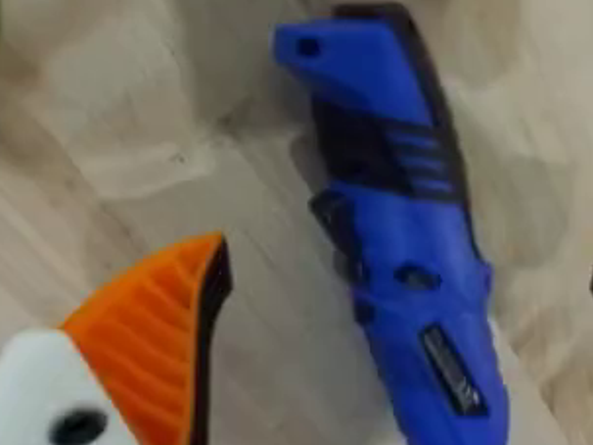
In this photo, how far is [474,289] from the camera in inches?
9.24

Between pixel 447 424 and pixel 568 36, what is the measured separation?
0.148 meters

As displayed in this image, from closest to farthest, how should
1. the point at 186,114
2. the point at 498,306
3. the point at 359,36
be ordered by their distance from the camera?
the point at 359,36 < the point at 186,114 < the point at 498,306

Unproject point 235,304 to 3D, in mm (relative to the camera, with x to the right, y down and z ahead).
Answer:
(-22, 31, 272)

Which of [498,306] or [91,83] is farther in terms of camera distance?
[498,306]

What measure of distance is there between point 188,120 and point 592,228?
0.166m

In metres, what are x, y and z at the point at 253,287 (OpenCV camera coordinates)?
(-0.015, 0.024, 0.270)

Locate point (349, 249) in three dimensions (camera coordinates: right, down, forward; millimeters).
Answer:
(18, 9, 236)

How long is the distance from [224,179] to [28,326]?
0.085 m

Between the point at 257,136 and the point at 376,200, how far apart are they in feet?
0.166

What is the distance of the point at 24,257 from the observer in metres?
0.252

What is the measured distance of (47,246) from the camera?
25.2 centimetres

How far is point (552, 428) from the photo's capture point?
326 mm

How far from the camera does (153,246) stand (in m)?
0.257

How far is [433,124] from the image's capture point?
0.692ft

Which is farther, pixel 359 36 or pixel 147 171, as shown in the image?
pixel 147 171

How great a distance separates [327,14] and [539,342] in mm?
169

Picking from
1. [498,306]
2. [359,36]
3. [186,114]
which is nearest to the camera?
[359,36]

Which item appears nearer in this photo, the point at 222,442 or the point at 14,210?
the point at 14,210

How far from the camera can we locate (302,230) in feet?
0.868

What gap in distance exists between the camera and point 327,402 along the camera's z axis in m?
0.298

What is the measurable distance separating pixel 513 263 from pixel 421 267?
75mm

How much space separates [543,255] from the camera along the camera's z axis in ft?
0.939
